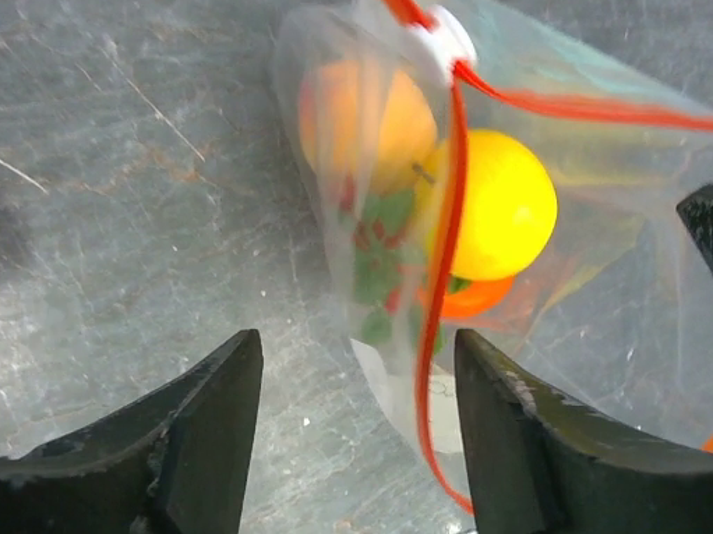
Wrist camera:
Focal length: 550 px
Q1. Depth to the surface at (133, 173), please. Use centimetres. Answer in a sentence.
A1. The camera is separated from the surface at (133, 173) by 32.1 cm.

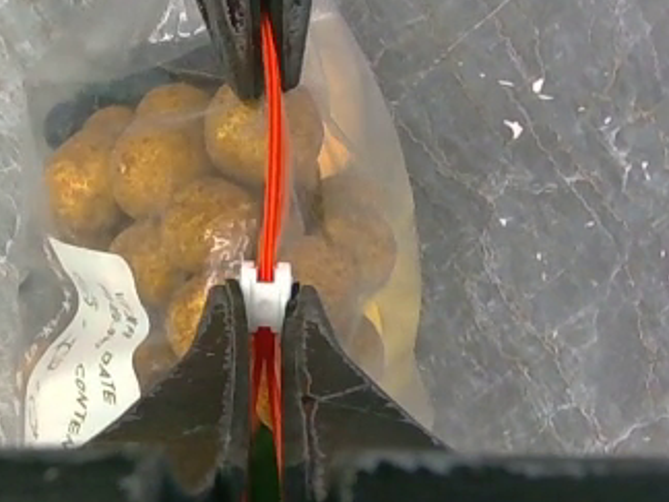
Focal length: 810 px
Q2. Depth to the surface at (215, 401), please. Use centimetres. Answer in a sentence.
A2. The camera is separated from the surface at (215, 401) by 9.2 cm.

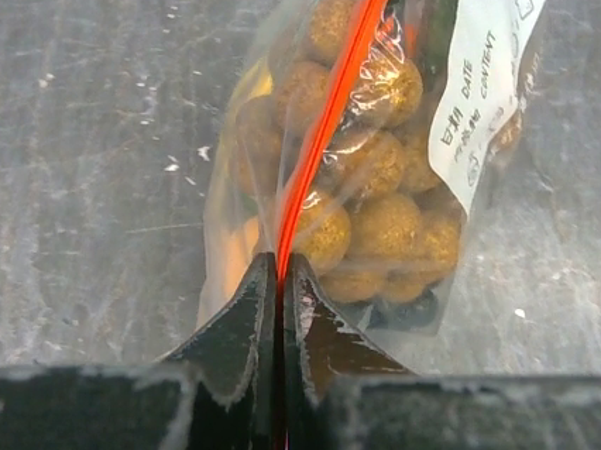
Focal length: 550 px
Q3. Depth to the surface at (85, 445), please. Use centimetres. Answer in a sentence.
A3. The camera is separated from the surface at (85, 445) by 3.1 cm.

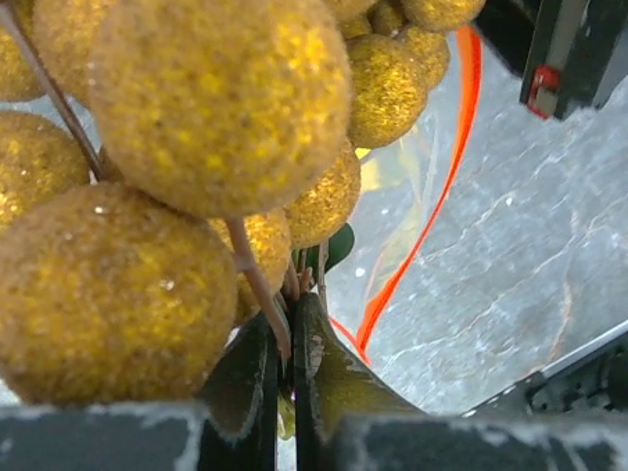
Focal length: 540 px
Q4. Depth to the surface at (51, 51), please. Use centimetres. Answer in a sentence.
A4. The camera is separated from the surface at (51, 51) by 7.9 cm.

